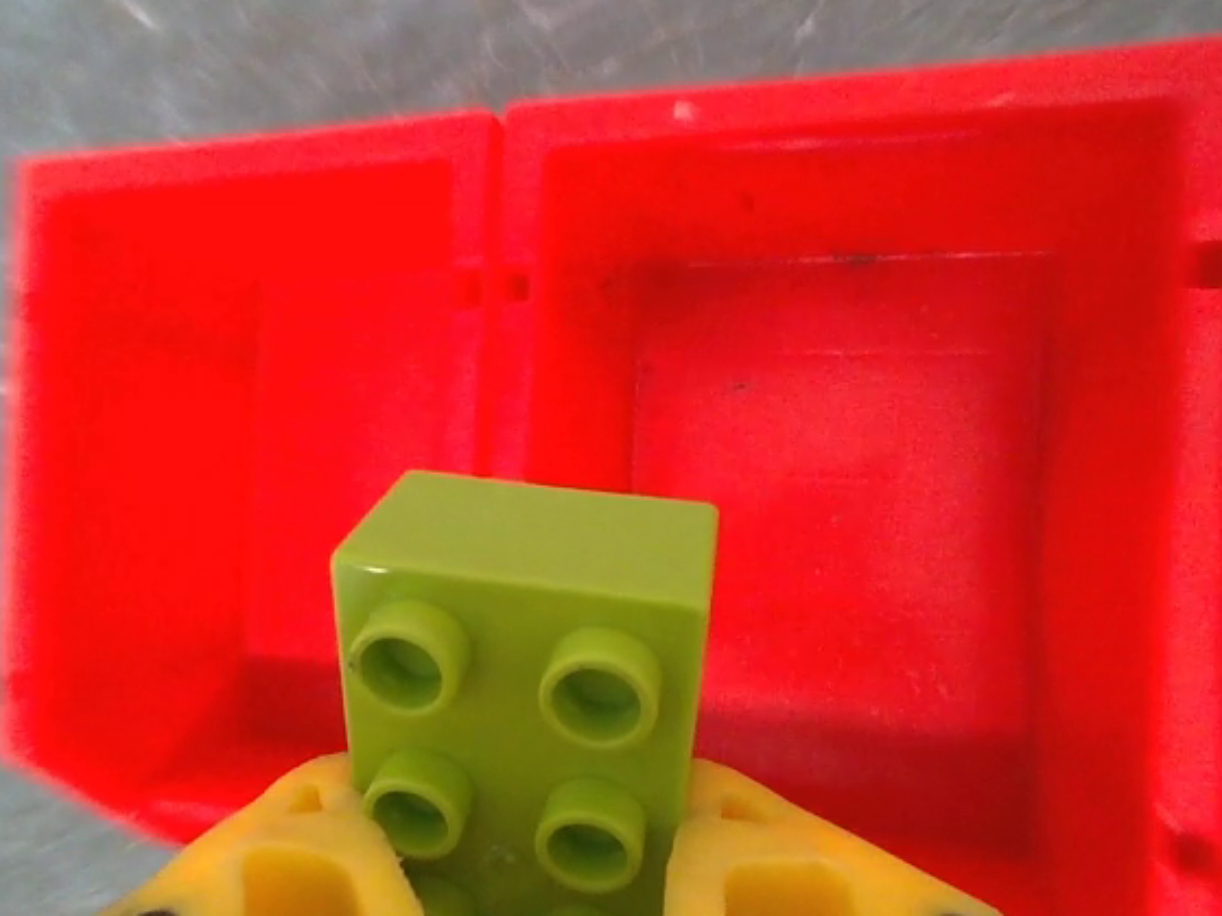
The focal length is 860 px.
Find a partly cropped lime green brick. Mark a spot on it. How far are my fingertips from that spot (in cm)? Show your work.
Where the fingertips would meet: pixel (556, 819), depth ≈ 9.3 cm
Partly cropped lime green brick: pixel (523, 624), depth ≈ 7.1 cm
Forward = object depth − fingertip depth = 7.1 − 9.3 = -2.2 cm
Right of the fingertips ≈ -0.3 cm
Down from the fingertips ≈ -2.5 cm
Distance = √(forward² + right² + down²) = √((-2.2)² + (-0.3)² + (-2.5)²) = 3.3 cm
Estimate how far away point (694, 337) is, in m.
0.225
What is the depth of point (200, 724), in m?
0.248
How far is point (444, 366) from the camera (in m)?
0.248
